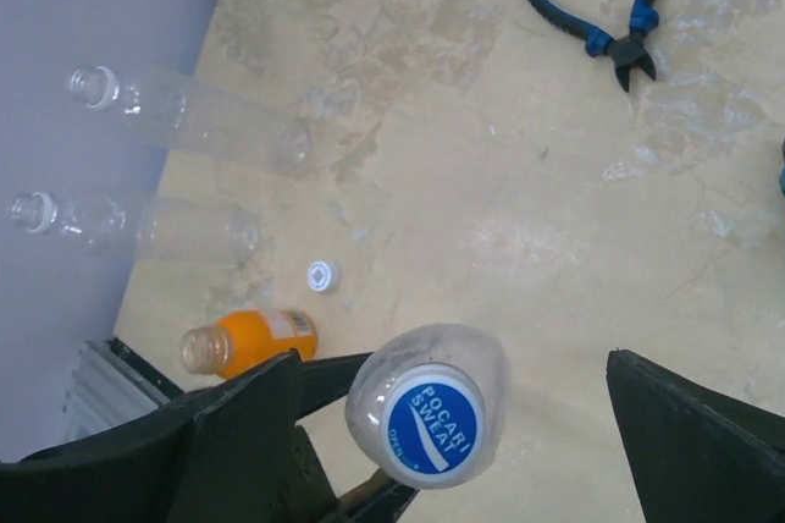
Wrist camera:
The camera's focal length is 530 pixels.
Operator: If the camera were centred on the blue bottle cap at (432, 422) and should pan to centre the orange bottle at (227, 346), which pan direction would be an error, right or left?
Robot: right
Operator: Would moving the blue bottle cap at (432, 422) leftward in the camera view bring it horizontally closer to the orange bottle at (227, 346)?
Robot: yes
